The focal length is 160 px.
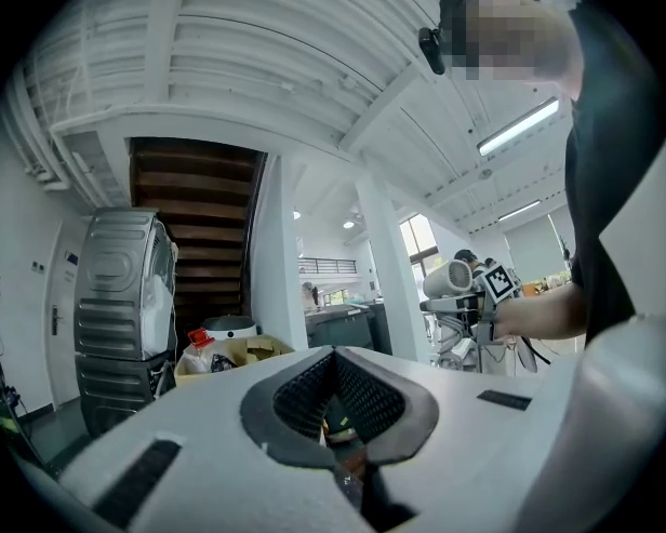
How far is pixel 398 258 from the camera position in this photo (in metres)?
1.317

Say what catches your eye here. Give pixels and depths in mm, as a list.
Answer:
- hair dryer (450, 278): 300 mm

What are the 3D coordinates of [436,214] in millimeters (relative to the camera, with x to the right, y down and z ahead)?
(2010, -1009, 2796)

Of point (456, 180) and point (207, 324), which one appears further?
point (456, 180)

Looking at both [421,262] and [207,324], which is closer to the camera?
[207,324]

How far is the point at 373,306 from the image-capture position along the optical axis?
1.650m

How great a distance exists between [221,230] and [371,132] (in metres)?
1.856

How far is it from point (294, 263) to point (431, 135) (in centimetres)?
208.6

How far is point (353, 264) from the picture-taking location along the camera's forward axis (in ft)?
17.138

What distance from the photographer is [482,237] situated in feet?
14.163

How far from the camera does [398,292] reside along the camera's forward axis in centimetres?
129.0

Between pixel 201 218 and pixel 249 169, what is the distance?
2.396ft

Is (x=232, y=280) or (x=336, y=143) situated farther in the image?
(x=232, y=280)

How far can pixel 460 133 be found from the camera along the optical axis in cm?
133.1

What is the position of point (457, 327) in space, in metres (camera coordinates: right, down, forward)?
(0.248, 0.121, 0.269)

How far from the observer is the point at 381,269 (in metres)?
1.451

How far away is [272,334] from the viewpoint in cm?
124.3

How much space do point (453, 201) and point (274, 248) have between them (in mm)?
3570
